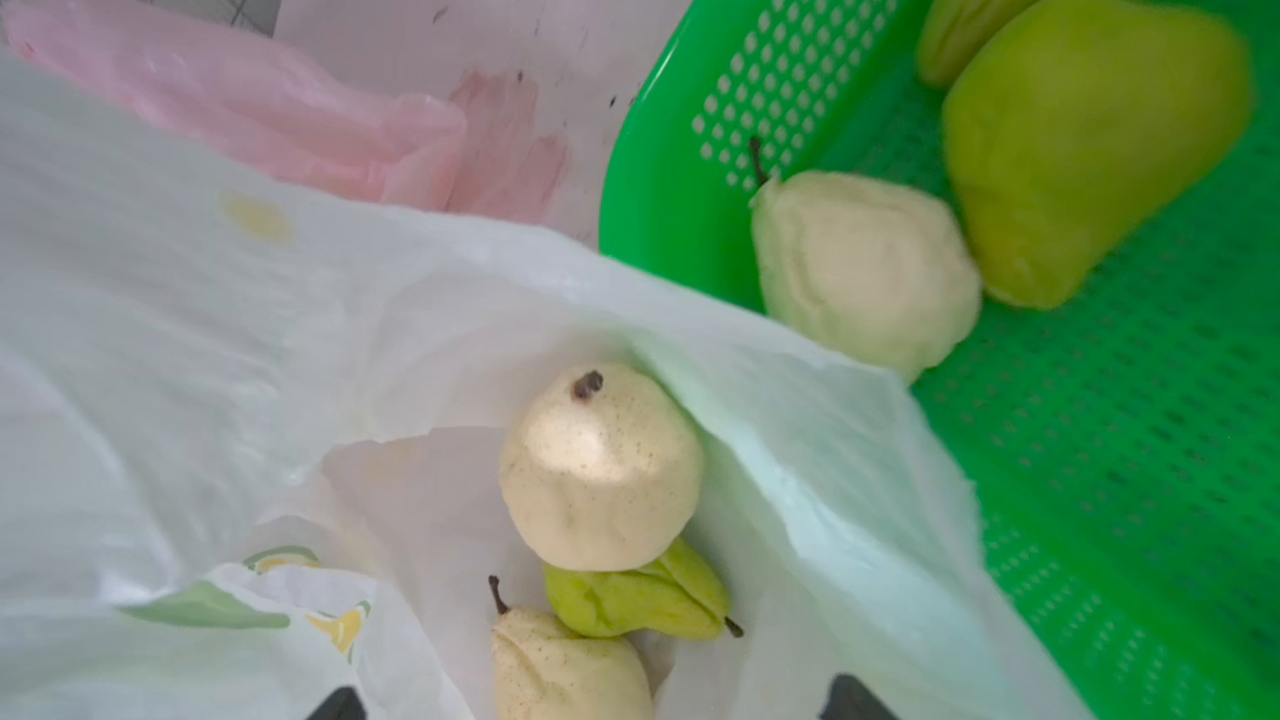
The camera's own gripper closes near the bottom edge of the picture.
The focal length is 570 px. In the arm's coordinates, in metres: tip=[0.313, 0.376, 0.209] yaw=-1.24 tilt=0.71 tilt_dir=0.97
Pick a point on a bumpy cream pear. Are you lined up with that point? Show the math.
Bumpy cream pear: pixel (866, 269)
Going straight down, the gripper lands at: (780, 544)
Error right in the image ≈ 0.040 m
Error up in the image ≈ 0.096 m
Image right, in the arm's axes = (cos(yaw), sin(yaw)) = (cos(-1.24), sin(-1.24)) = (0.325, -0.946)
Image up, in the arm's axes = (-sin(yaw), cos(yaw)) = (0.946, 0.325)
Move = error right × image right + error up × image up = 0.040 × (0.325, -0.946) + 0.096 × (0.946, 0.325) = (0.104, -0.007) m
New position = tip + move = (0.313, 0.376) + (0.104, -0.007) = (0.417, 0.369) m
Distance to move = √(0.104² + (-0.007)²) = 0.104 m
Lined up (within 0.02 m)? 0.104 ≥ 0.02, so no
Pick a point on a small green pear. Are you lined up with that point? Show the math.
Small green pear: pixel (636, 601)
Going straight down, the gripper lands at: (780, 544)
Error right in the image ≈ -0.054 m
Error up in the image ≈ -0.021 m
Image right, in the arm's axes = (cos(yaw), sin(yaw)) = (cos(-1.24), sin(-1.24)) = (0.325, -0.946)
Image up, in the arm's axes = (-sin(yaw), cos(yaw)) = (0.946, 0.325)
Move = error right × image right + error up × image up = -0.054 × (0.325, -0.946) + (-0.021) × (0.946, 0.325) = (-0.037, 0.044) m
New position = tip + move = (0.313, 0.376) + (-0.037, 0.044) = (0.276, 0.420) m
Distance to move = √((-0.037)² + 0.044²) = 0.057 m
Lined up (within 0.02 m)? 0.057 ≥ 0.02, so no
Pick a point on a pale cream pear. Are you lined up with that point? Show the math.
Pale cream pear: pixel (601, 462)
Going straight down, the gripper lands at: (780, 544)
Error right in the image ≈ -0.040 m
Error up in the image ≈ 0.036 m
Image right, in the arm's axes = (cos(yaw), sin(yaw)) = (cos(-1.24), sin(-1.24)) = (0.325, -0.946)
Image up, in the arm's axes = (-sin(yaw), cos(yaw)) = (0.946, 0.325)
Move = error right × image right + error up × image up = -0.040 × (0.325, -0.946) + 0.036 × (0.946, 0.325) = (0.021, 0.050) m
New position = tip + move = (0.313, 0.376) + (0.021, 0.050) = (0.334, 0.426) m
Distance to move = √(0.021² + 0.050²) = 0.054 m
Lined up (within 0.02 m)? 0.054 ≥ 0.02, so no
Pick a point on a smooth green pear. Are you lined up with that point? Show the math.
Smooth green pear: pixel (1088, 144)
Going straight down, the gripper lands at: (780, 544)
Error right in the image ≈ 0.099 m
Error up in the image ≈ 0.122 m
Image right, in the arm's axes = (cos(yaw), sin(yaw)) = (cos(-1.24), sin(-1.24)) = (0.325, -0.946)
Image up, in the arm's axes = (-sin(yaw), cos(yaw)) = (0.946, 0.325)
Move = error right × image right + error up × image up = 0.099 × (0.325, -0.946) + 0.122 × (0.946, 0.325) = (0.148, -0.054) m
New position = tip + move = (0.313, 0.376) + (0.148, -0.054) = (0.461, 0.322) m
Distance to move = √(0.148² + (-0.054)²) = 0.158 m
Lined up (within 0.02 m)? 0.158 ≥ 0.02, so no
